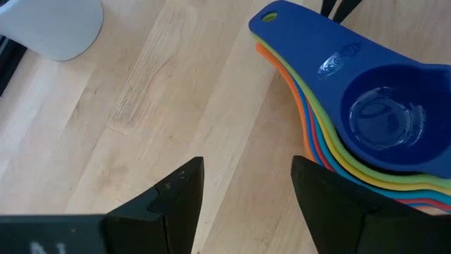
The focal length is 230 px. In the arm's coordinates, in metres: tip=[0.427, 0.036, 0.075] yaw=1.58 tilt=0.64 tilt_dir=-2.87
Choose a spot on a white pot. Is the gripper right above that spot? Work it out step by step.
White pot: at (53, 28)
Where the gripper would land: (259, 177)
Error right in the image: about -0.194 m
Error up in the image: about 0.146 m
Image right, in the arm's axes = (cos(yaw), sin(yaw)) = (cos(1.58), sin(1.58)) = (-0.009, 1.000)
Image up, in the arm's axes = (-sin(yaw), cos(yaw)) = (-1.000, -0.009)
Move = error right * image right + error up * image up = -0.194 * (-0.009, 1.000) + 0.146 * (-1.000, -0.009) = (-0.144, -0.195) m
Goal = tip + move = (0.427, 0.036) + (-0.144, -0.195) = (0.283, -0.159) m
Length of the move = sqrt((-0.144)^2 + (-0.195)^2) = 0.242 m
Lined up (within 0.02 m)? 0.242 >= 0.02, so no
